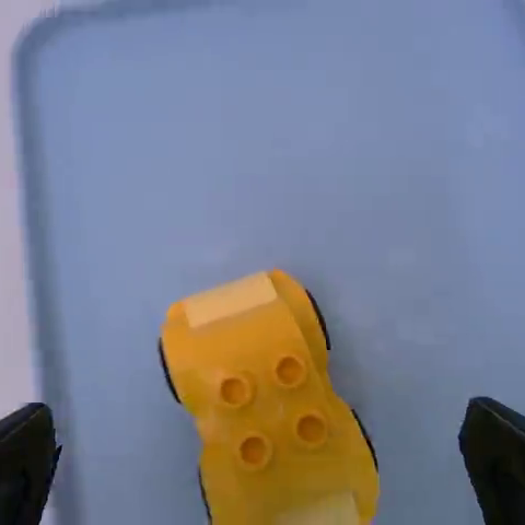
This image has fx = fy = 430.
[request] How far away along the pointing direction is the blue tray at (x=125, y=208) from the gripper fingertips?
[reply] 12.5 cm in the pointing direction.
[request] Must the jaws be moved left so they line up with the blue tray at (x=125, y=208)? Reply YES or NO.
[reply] YES
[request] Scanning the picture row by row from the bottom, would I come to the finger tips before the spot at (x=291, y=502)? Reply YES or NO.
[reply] NO.
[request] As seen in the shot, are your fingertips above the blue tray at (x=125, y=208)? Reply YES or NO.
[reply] NO.
